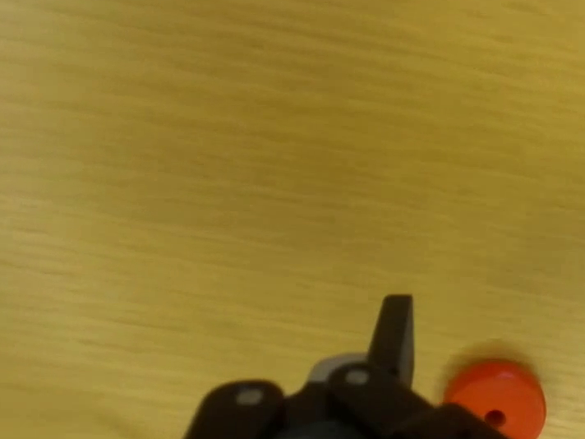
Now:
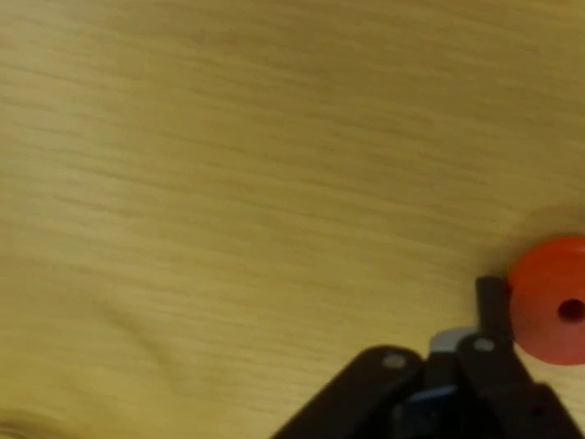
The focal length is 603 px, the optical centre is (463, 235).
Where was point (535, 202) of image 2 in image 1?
[458, 327]
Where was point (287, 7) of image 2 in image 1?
[264, 199]
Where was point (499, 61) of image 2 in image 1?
[424, 231]
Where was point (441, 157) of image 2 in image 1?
hidden
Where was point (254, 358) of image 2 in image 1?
out of view
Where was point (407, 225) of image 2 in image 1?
[361, 348]
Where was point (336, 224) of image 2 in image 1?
[305, 350]
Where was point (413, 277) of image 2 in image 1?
hidden
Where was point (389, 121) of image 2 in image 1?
[344, 274]
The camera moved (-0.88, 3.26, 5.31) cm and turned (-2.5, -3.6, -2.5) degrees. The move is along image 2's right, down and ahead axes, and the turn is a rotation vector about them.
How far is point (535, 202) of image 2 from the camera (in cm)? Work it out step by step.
Same point in image 1: (458, 327)
Lens distortion: small
With the camera's turn undone = (458, 327) rotated by (2.5, 3.6, 2.5) degrees = (492, 301)
Parallax in y = 301 - 202 = 99 px
Pixels from centre = 301 - 235 = 66 px
Depth = (focal length * move down - pixels from centre * move ahead) / parallax = (603 * 3.26 - 66 * 5.31) / 99 = (1965.78 - 350.46) / 99 = 1615.32 / 99 = 16.3 cm
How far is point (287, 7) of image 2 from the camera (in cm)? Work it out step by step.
Same point in image 1: (264, 199)
Lens distortion: small
With the camera's turn undone = (264, 199) rotated by (2.5, 3.6, 2.5) degrees = (307, 166)
Parallax in y = 166 - 7 = 159 px
Pixels from centre = 166 - 235 = -69 px
Depth = (focal length * move down - pixels from centre * move ahead) / parallax = (603 * 3.26 - (-69) * 5.31) / 159 = (1965.78 - (-366.39)) / 159 = 2332.17 / 159 = 14.7 cm
